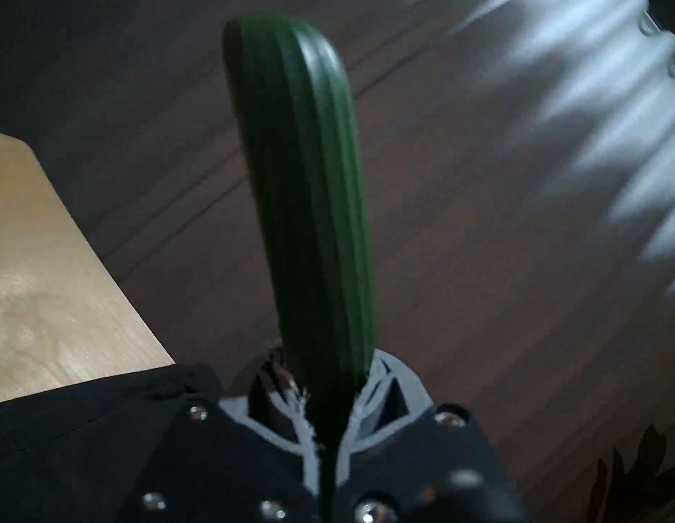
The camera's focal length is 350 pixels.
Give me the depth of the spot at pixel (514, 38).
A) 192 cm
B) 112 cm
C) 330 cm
B
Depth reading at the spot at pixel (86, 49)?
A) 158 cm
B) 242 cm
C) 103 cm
C
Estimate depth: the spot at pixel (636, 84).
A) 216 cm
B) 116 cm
B
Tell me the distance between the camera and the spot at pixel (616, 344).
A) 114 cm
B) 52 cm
A
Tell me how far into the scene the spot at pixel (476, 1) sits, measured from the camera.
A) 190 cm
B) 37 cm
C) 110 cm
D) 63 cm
C
